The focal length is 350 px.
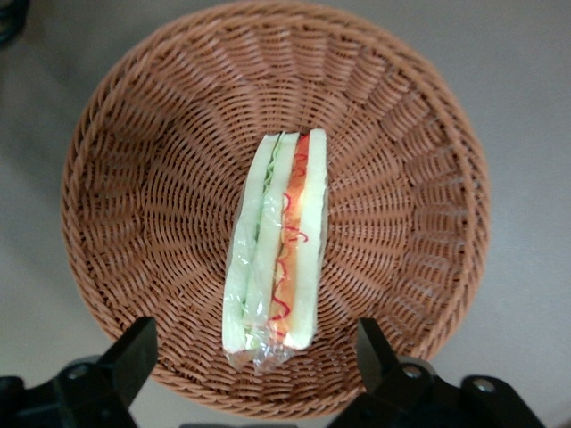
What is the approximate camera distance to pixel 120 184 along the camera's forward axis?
26.4cm

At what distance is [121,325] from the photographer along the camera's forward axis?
0.885 feet

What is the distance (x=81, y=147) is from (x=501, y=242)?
0.327 m

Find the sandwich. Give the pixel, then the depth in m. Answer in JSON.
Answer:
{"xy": [276, 246], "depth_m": 0.192}

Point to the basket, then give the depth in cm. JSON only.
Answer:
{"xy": [135, 177], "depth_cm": 27.2}

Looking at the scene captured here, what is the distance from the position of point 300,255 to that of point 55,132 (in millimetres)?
244

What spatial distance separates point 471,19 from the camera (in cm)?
25.6

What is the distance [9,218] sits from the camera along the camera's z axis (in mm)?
306

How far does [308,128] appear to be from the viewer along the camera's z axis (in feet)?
0.847

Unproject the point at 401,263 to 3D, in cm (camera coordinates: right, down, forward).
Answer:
(9.0, 3.5, 27.4)

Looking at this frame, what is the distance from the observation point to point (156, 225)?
0.283 meters

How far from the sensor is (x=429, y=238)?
255mm

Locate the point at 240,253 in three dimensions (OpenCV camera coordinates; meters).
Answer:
(-0.027, 0.019, 0.193)

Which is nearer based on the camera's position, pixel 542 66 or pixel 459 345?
pixel 542 66

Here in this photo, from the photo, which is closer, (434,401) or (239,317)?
(434,401)

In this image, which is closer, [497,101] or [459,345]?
[497,101]

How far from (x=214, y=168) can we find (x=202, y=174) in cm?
1.1

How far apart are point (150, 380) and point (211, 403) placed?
9.5 cm

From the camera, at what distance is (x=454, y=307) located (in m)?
0.234
